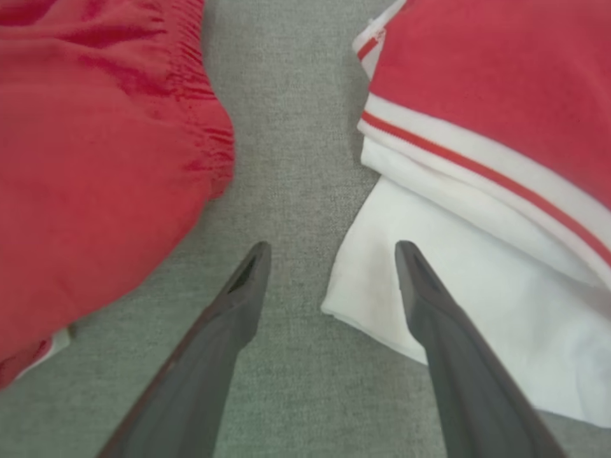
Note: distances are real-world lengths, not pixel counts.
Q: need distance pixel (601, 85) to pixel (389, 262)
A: 9.7 cm
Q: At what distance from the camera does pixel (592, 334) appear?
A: 10.6 cm
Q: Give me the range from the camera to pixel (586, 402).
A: 10.5 cm
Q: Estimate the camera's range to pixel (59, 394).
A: 10.7 cm
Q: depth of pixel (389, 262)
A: 12.3 cm
